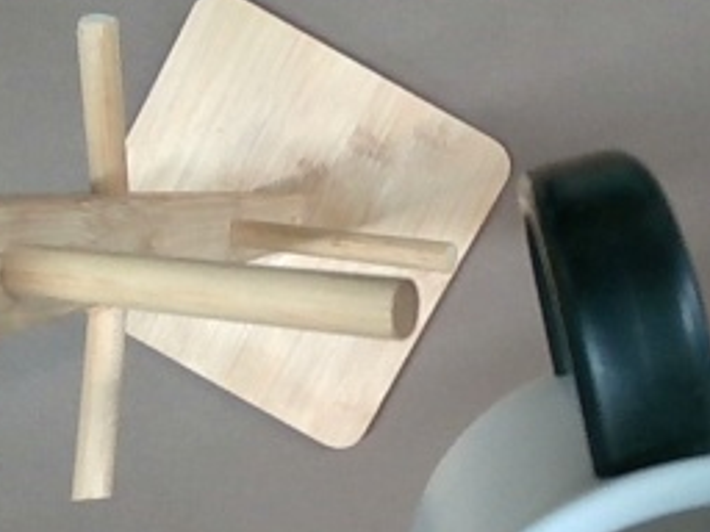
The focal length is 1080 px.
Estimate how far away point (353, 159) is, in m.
0.488
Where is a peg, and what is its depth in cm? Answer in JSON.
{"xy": [214, 286], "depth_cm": 17.9}
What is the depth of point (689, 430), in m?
0.118
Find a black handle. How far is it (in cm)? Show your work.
Position in the image: (628, 314)
Edge pixels: (585, 155), (661, 465)
Span in pixels = √((661 − 585)² + (465 − 155)²) = 319 px
True span ≈ 3.8 cm
Depth = focal length × true span / span in pixels = 1080 × 3.8 / 319 = 12.9 cm
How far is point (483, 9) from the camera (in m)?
0.487
